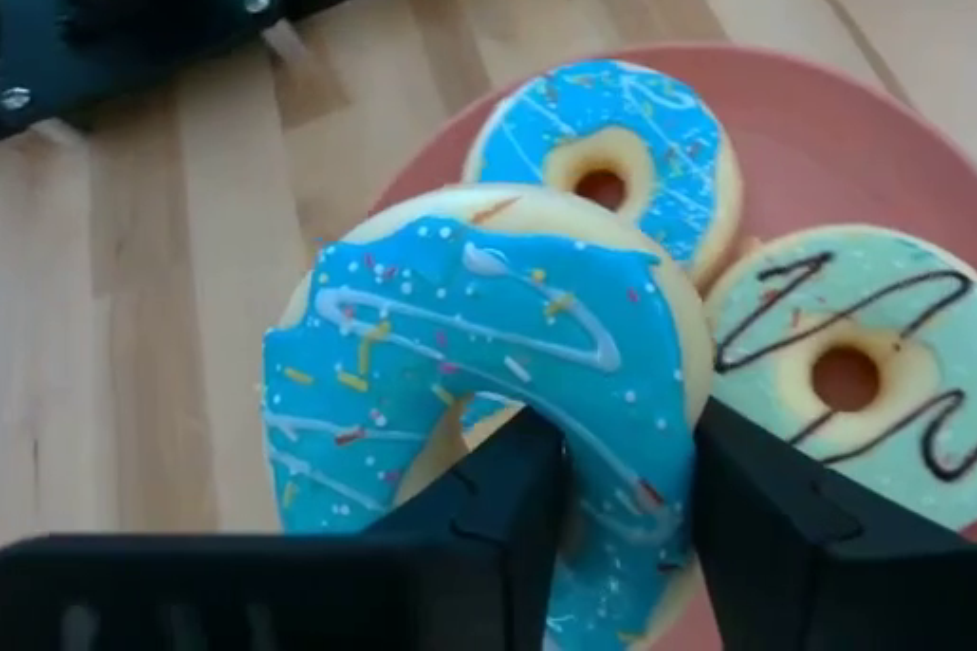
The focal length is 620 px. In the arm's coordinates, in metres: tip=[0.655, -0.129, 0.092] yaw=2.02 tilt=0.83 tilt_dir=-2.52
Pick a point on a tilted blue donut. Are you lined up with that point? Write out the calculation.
Tilted blue donut: pixel (509, 378)
Spot straight below the gripper: (626, 422)
Gap right in the picture: about -0.014 m
Gap up in the picture: about 0.000 m
Picture right, in the arm's axes = (cos(yaw), sin(yaw)) = (cos(2.02), sin(2.02)) = (-0.434, 0.901)
Picture up, in the arm's axes = (-sin(yaw), cos(yaw)) = (-0.901, -0.434)
Move = gap right * picture right + gap up * picture up = -0.014 * (-0.434, 0.901) + 0.000 * (-0.901, -0.434) = (0.006, -0.013) m
Target = tip + move = (0.655, -0.129) + (0.006, -0.013) = (0.661, -0.142) m
Distance to move = sqrt(0.006^2 + (-0.013)^2) = 0.014 m
Lined up (within 0.02 m)? 0.014 < 0.02, so yes
